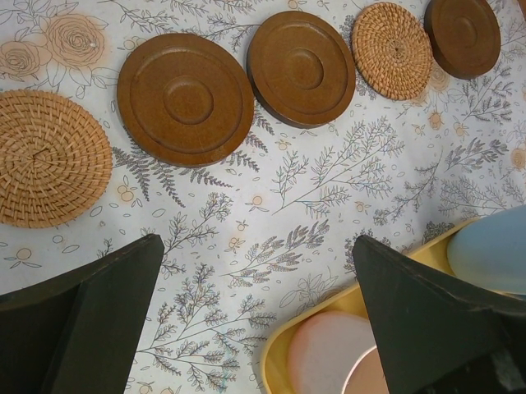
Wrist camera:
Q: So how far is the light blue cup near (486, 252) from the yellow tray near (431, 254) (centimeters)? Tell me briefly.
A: Roughly 5.6 cm.
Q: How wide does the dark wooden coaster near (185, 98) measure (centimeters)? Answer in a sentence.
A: I'd say 10.6 cm.
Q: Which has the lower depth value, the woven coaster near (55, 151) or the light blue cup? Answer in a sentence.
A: The woven coaster is closer to the camera.
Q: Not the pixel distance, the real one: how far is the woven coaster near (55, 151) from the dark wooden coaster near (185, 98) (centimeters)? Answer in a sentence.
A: It's about 10.3 cm.
